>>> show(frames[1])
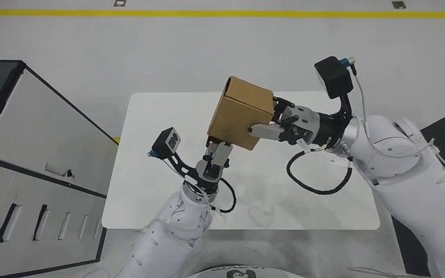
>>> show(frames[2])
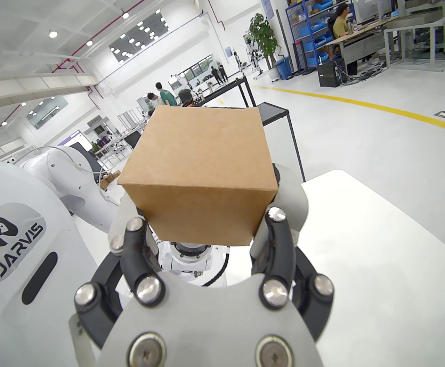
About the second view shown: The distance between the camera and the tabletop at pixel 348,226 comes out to 52.2 centimetres.
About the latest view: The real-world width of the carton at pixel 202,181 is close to 7.7 centimetres.
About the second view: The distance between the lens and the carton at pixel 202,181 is 8.1 centimetres.
